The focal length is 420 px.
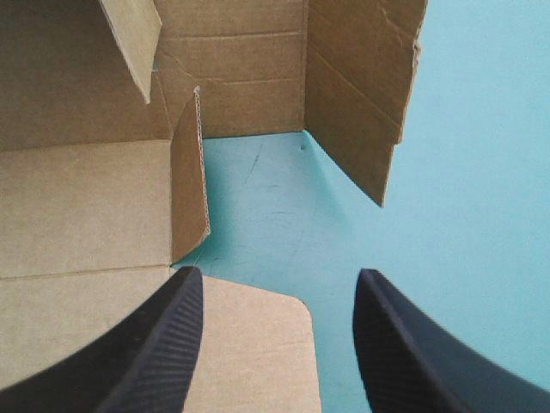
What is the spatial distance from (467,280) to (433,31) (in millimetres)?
211

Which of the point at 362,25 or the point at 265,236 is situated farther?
the point at 265,236

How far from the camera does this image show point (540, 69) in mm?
361

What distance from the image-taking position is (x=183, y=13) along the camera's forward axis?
26.0 cm

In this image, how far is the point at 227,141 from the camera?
0.338 metres

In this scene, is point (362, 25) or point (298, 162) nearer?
point (362, 25)

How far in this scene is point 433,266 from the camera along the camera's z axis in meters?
0.310

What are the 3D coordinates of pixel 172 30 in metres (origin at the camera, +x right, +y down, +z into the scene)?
(-0.064, -0.097, 0.267)

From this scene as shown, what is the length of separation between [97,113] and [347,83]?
18.0 centimetres

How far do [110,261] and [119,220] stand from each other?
1.18 inches

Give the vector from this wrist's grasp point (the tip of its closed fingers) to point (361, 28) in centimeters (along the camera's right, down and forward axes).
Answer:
(4.5, -11.6, 10.6)

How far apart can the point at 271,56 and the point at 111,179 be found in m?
0.151

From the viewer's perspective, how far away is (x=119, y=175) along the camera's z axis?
0.324m

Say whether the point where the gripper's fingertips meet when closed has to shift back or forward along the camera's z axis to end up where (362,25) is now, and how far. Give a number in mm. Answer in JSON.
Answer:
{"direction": "forward", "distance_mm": 104}

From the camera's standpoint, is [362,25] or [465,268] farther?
[465,268]

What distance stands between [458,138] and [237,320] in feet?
0.724

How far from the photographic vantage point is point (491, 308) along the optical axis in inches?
11.86

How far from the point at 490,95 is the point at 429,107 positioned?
5.2 cm

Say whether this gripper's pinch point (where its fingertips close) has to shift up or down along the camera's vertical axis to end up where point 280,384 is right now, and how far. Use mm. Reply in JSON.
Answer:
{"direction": "down", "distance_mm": 96}

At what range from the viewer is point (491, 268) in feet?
1.017

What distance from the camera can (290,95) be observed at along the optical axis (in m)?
0.318

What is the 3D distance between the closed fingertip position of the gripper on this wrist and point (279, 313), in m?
0.181

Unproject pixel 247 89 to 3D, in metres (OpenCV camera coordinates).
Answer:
(-0.020, -0.070, 0.308)

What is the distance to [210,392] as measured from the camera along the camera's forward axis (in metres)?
0.272

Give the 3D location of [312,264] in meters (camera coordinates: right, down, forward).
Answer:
(0.028, 0.057, 0.309)
